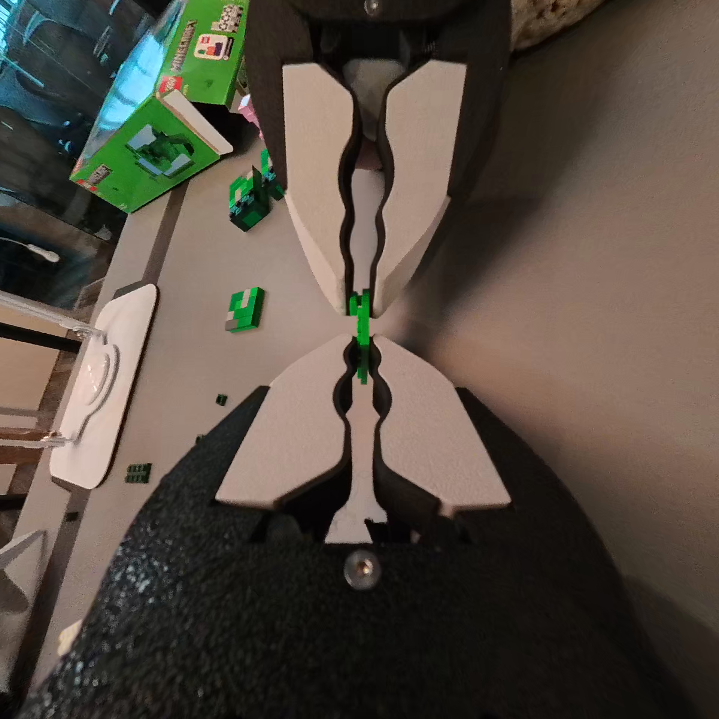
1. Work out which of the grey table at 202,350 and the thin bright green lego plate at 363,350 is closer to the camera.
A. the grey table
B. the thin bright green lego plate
B.
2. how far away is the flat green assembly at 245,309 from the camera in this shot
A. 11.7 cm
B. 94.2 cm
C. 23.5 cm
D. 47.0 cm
C.
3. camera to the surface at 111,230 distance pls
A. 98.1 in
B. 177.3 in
A.
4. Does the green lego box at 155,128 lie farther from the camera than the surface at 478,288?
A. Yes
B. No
A.
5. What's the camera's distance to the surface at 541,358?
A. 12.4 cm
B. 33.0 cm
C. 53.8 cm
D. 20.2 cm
A.
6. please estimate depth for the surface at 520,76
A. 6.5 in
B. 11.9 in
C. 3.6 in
A.
